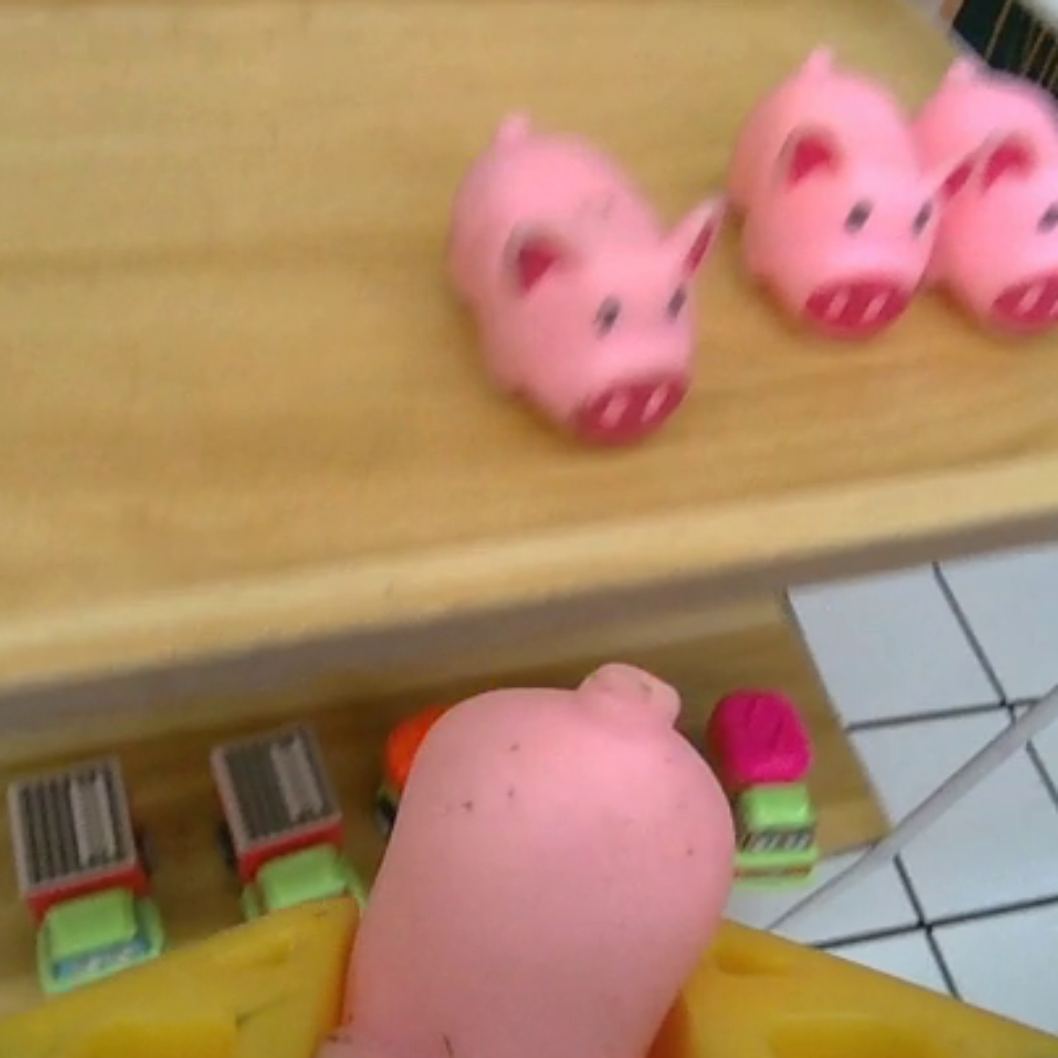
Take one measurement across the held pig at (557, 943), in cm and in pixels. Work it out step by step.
Real span ≈ 2.4 cm
Edges: (365, 910), (691, 966)
Span in the image = √((691 − 365)² + (966 − 910)²) = 331 px
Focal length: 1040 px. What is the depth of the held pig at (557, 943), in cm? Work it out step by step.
Depth = focal length × real span ÷ span in the image = 1040 × 2.4 ÷ 331 = 7.5 cm
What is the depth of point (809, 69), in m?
0.177
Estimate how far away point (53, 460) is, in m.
0.137
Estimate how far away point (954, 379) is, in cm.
17.2
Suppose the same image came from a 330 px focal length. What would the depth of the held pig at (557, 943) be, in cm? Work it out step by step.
Depth = focal length × real span ÷ span in the image = 330 × 2.4 ÷ 331 = 2.4 cm
